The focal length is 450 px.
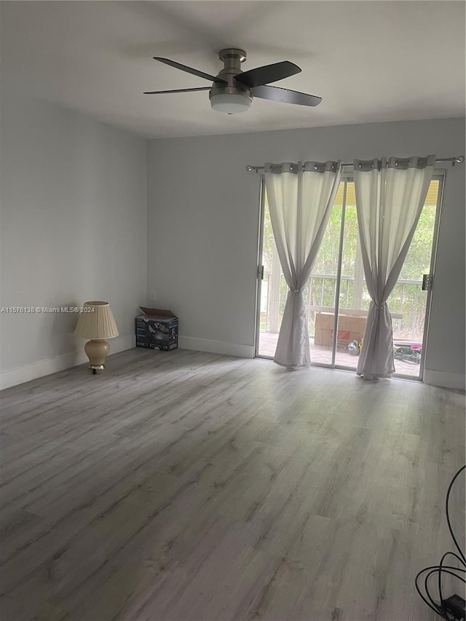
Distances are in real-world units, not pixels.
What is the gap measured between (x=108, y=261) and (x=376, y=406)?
10.5 ft

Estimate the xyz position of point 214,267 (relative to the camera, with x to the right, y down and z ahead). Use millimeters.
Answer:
(-220, -510, 5289)

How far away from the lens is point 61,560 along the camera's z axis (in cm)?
195

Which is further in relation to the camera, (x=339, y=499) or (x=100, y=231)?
(x=100, y=231)

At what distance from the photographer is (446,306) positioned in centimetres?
430

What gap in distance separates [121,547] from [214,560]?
0.43m

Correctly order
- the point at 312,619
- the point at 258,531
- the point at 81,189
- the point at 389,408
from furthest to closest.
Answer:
the point at 81,189 → the point at 389,408 → the point at 258,531 → the point at 312,619

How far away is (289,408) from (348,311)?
1.51 m

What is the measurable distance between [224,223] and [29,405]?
9.24ft

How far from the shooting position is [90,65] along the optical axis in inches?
117

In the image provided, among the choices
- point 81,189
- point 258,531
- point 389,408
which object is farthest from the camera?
point 81,189

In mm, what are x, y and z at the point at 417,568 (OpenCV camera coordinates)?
(816, 1142, 1971)

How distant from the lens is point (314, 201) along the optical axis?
462 cm

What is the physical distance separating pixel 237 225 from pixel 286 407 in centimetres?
226

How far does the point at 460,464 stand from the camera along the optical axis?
290 centimetres

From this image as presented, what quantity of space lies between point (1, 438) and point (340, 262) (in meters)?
3.46

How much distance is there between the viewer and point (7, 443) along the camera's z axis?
116 inches

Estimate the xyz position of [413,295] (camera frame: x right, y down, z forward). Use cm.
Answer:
(181, -15, 447)

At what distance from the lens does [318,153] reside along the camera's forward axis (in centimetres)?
462

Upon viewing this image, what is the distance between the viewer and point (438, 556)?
80.7 inches

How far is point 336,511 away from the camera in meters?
2.36

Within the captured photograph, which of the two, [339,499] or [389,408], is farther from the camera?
[389,408]

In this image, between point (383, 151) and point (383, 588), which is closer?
point (383, 588)
